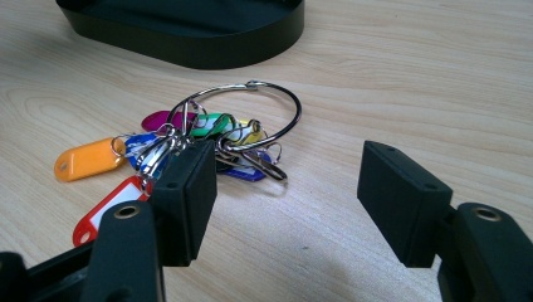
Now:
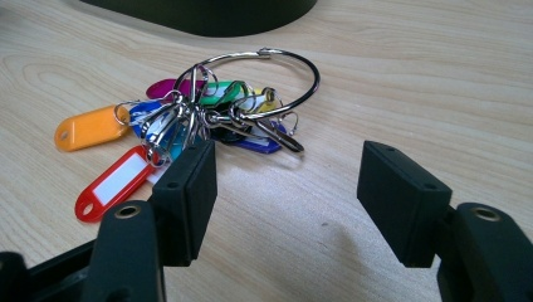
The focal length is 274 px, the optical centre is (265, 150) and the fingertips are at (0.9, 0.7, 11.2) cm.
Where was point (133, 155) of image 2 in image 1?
[129, 185]
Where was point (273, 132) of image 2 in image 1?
[258, 162]
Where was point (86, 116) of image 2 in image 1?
[85, 147]
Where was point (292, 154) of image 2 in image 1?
[276, 181]
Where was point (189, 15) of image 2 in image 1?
[182, 50]
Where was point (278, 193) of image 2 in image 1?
[263, 218]
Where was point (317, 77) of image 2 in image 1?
[299, 107]
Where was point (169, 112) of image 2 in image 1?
[162, 144]
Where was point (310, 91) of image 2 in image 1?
[294, 120]
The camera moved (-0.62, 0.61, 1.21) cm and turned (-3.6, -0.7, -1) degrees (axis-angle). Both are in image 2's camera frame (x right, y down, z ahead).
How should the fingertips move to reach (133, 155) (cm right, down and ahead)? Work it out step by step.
Same point in image 1: (129, 185)
Lens distortion: small
With the camera's turn undone = (129, 185) rotated by (3.6, 0.7, 1) degrees = (133, 165)
Parallax in y = 165 - 155 = 10 px
Pixels from centre = 165 - 150 = 15 px
Depth = (focal length * move down - pixels from centre * move ahead) / parallax = (274 * 0.61 - 15 * 1.21) / 10 = (167.14 - 18.15) / 10 = 148.99 / 10 = 14.9 cm
Right of the camera = (x - centre x) * depth / focal length = (133 - 265) * 14.9 / 274 = -7.2 cm
Down from the camera = (y - centre y) * depth / focal length = (155 - 150) * 14.9 / 274 = 0.3 cm
Offset = (right, down, depth) - fingertips = (-7.2, 0.3, 14.9) - (0.9, 0.7, 11.2) = (-8.1, -0.4, 3.7) cm
Would the fingertips close on that exact spot? no
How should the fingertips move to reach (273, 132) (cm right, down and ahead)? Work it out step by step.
Same point in image 1: (258, 162)
Lens distortion: small
With the camera's turn undone = (258, 162) rotated by (3.6, 0.7, 1) degrees = (261, 145)
Parallax in y = 145 - 132 = 13 px
Pixels from centre = 145 - 150 = -5 px
Depth = (focal length * move down - pixels from centre * move ahead) / parallax = (274 * 0.61 - (-5) * 1.21) / 13 = (167.14 - (-6.05)) / 13 = 173.19 / 13 = 13.3 cm
Right of the camera = (x - centre x) * depth / focal length = (273 - 265) * 13.3 / 274 = 0.4 cm
Down from the camera = (y - centre y) * depth / focal length = (132 - 150) * 13.3 / 274 = -0.9 cm
Offset = (right, down, depth) - fingertips = (0.4, -0.9, 13.3) - (0.9, 0.7, 11.2) = (-0.5, -1.6, 2.1) cm
Would the fingertips close on that exact spot? no
